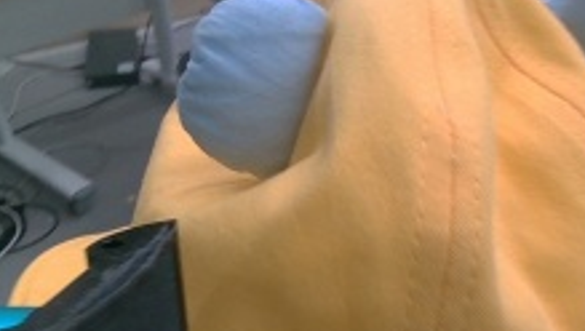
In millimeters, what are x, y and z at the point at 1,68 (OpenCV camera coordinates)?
(-1030, -341, 2284)

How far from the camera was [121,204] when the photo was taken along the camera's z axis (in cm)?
157.9

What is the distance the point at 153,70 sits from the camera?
2132 millimetres

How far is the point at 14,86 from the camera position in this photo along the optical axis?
2.147m

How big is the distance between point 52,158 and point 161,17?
550 millimetres

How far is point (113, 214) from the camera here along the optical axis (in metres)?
1.544

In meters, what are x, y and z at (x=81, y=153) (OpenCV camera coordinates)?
(-0.601, -0.029, 1.789)

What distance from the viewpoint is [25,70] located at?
2.251 m

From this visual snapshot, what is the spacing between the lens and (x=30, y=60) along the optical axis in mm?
2336

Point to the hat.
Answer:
(436,233)

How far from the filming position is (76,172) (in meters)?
1.710

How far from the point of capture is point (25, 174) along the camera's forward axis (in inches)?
65.35

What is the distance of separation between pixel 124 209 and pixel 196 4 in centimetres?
140.0
